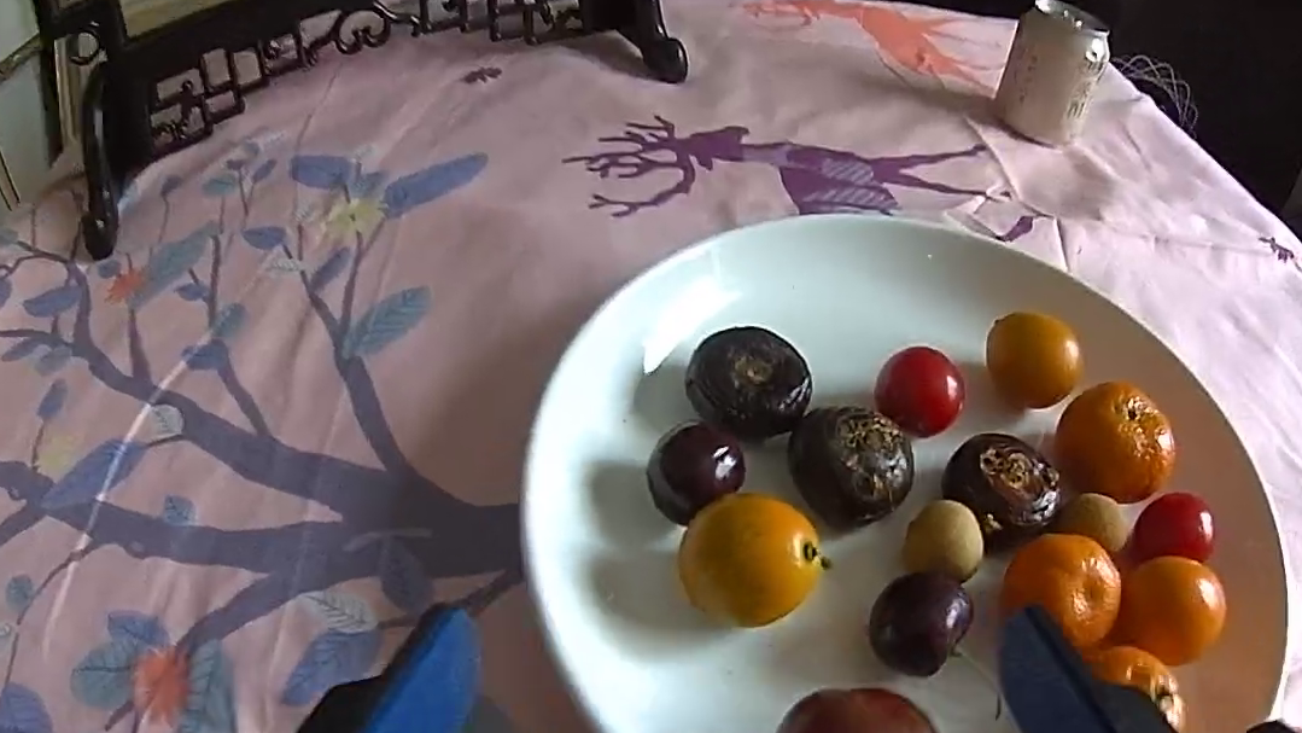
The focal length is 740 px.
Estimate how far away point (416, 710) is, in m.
0.086
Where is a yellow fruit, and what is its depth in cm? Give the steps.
Pixel: (751, 559)
Endpoints: (686, 529), (812, 591)
Apparent span = √((812 - 686)² + (591 - 529)²) = 140 px
Actual span ≈ 3.6 cm
Distance from the camera = focal length · actual span / apparent span = 740 · 3.6 / 140 = 19.0 cm
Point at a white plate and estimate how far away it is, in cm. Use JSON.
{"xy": [684, 696], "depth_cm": 18.2}
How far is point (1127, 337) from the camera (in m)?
0.271
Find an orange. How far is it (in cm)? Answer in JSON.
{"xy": [1113, 444], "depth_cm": 22.5}
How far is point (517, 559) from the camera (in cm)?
21.3
